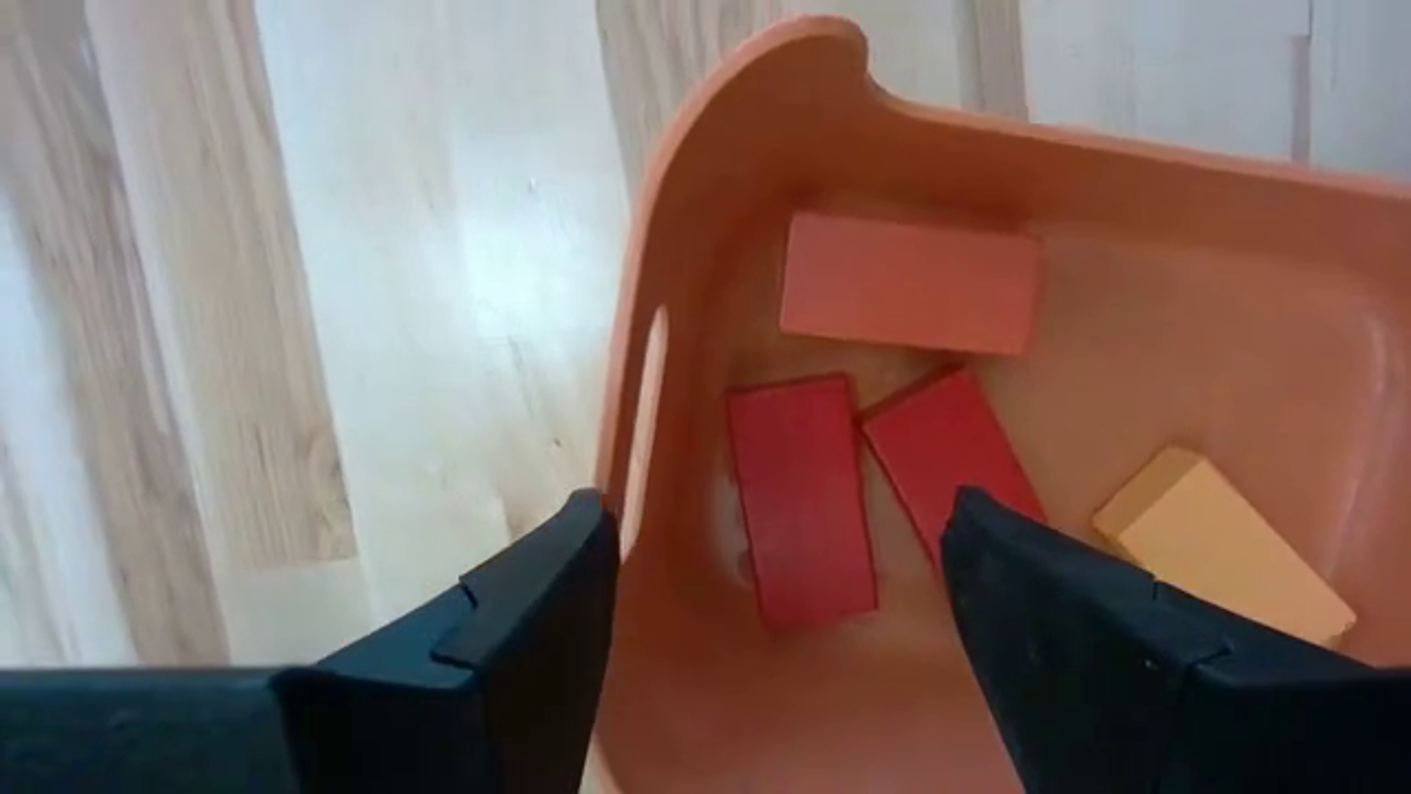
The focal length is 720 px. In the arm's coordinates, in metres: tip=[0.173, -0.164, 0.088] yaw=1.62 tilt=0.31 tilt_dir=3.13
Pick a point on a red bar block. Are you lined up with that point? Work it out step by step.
Red bar block: at (790, 420)
Where the gripper would land: (746, 464)
Offset right in the image ≈ 0.011 m
Offset up in the image ≈ 0.011 m
Image right, in the arm's axes = (cos(yaw), sin(yaw)) = (cos(1.62), sin(1.62)) = (-0.049, 0.999)
Image up, in the arm's axes = (-sin(yaw), cos(yaw)) = (-0.999, -0.049)
Move = offset right × image right + offset up × image up = 0.011 × (-0.049, 0.999) + 0.011 × (-0.999, -0.049) = (-0.012, 0.010) m
Target = tip + move = (0.173, -0.164) + (-0.012, 0.010) = (0.161, -0.154) m
Distance to move = √((-0.012)² + 0.010²) = 0.016 m
Lined up (within 0.02 m)? 0.016 < 0.02, so yes
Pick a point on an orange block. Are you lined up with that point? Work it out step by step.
Orange block: at (909, 285)
Where the gripper would land: (746, 464)
Offset right in the image ≈ 0.039 m
Offset up in the image ≈ 0.045 m
Image right, in the arm's axes = (cos(yaw), sin(yaw)) = (cos(1.62), sin(1.62)) = (-0.049, 0.999)
Image up, in the arm's axes = (-sin(yaw), cos(yaw)) = (-0.999, -0.049)
Move = offset right × image right + offset up × image up = 0.039 × (-0.049, 0.999) + 0.045 × (-0.999, -0.049) = (-0.047, 0.037) m
Target = tip + move = (0.173, -0.164) + (-0.047, 0.037) = (0.126, -0.127) m
Distance to move = √((-0.047)² + 0.037²) = 0.060 m
Lined up (within 0.02 m)? 0.060 ≥ 0.02, so no
